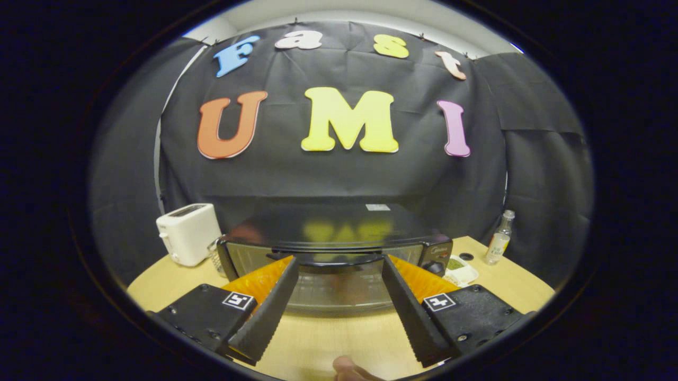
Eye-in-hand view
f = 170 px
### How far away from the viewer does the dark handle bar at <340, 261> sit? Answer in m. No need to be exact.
0.16

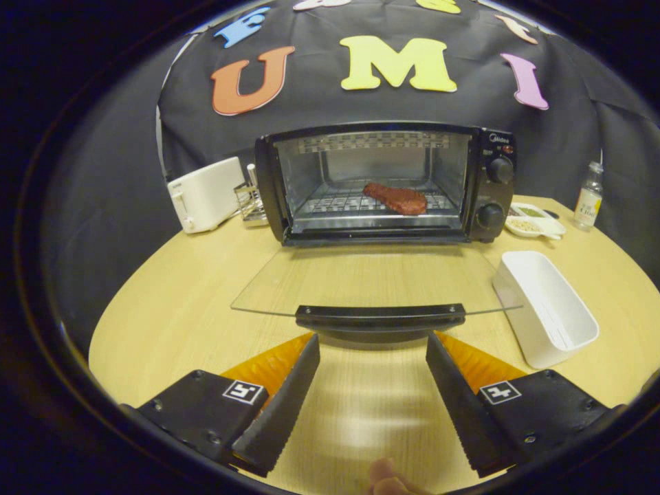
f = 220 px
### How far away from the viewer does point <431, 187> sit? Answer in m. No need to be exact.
0.38

